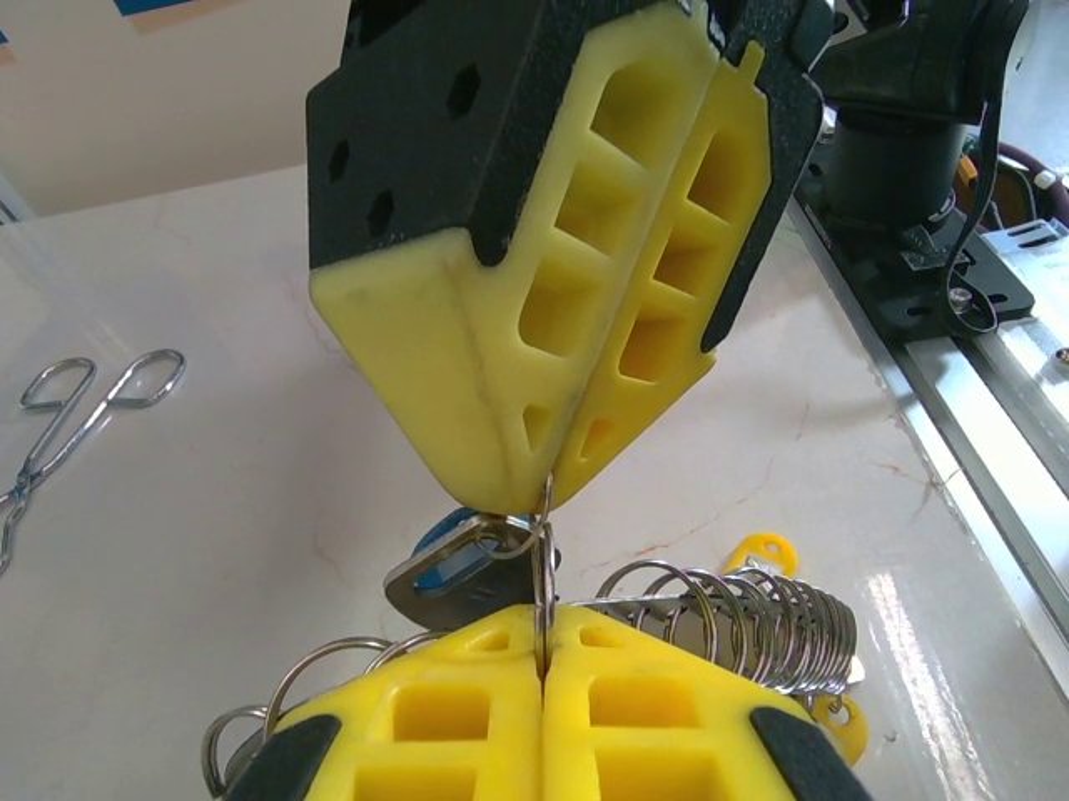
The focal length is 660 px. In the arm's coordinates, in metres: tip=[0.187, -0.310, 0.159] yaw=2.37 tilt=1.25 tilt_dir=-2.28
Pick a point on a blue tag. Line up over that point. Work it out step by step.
Blue tag: at (448, 568)
Where the gripper would land: (546, 643)
Error right in the picture: about -0.013 m
Error up in the picture: about 0.009 m
Picture right, in the arm's axes = (cos(yaw), sin(yaw)) = (cos(2.37), sin(2.37)) = (-0.717, 0.697)
Picture up, in the arm's axes = (-sin(yaw), cos(yaw)) = (-0.697, -0.717)
Move = error right * picture right + error up * picture up = -0.013 * (-0.717, 0.697) + 0.009 * (-0.697, -0.717) = (0.003, -0.016) m
Goal = tip + move = (0.187, -0.310) + (0.003, -0.016) = (0.190, -0.326) m
Distance to move = sqrt(0.003^2 + (-0.016)^2) = 0.016 m
Lined up to begin with (within 0.02 m)? 0.016 < 0.02, so yes
